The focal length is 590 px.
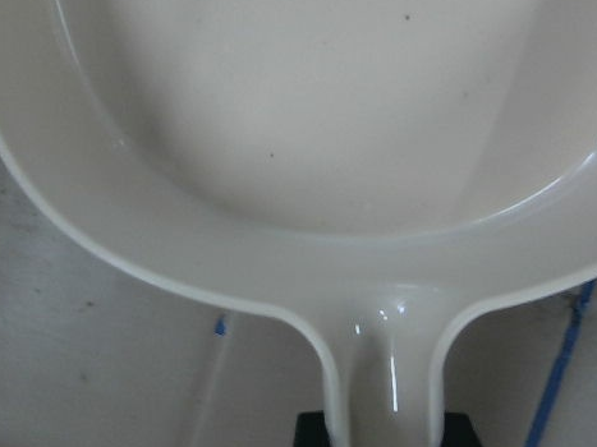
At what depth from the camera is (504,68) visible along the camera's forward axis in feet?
0.66

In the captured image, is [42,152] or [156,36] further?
[156,36]

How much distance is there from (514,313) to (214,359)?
217mm

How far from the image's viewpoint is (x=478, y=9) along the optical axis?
0.20 meters

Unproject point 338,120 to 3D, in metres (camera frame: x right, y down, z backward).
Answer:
(0.014, -0.036, -0.206)

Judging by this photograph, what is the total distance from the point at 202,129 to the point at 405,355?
108 mm

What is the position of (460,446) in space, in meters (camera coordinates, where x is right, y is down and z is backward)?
(0.038, 0.052, -0.135)

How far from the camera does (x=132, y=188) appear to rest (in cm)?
19.4

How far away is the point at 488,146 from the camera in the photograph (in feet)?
0.66

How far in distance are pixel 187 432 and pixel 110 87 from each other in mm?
297

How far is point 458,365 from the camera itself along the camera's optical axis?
1.376ft

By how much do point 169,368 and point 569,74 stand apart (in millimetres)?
333

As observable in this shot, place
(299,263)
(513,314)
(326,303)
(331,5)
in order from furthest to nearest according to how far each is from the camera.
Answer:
(513,314) → (331,5) → (299,263) → (326,303)

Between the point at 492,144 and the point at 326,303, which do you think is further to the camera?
the point at 492,144

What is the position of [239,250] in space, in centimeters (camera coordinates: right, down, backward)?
(-1.8, 0.9, -18.5)

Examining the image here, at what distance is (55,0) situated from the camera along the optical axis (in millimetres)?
206

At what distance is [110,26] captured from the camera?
208mm

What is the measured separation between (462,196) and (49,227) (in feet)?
1.05

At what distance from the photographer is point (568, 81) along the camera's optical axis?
7.74 inches

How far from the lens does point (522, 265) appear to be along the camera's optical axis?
0.16 metres

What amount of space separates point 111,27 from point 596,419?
1.337 feet

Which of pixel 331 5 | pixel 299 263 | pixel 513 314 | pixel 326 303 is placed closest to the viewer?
pixel 326 303

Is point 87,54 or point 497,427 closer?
point 87,54
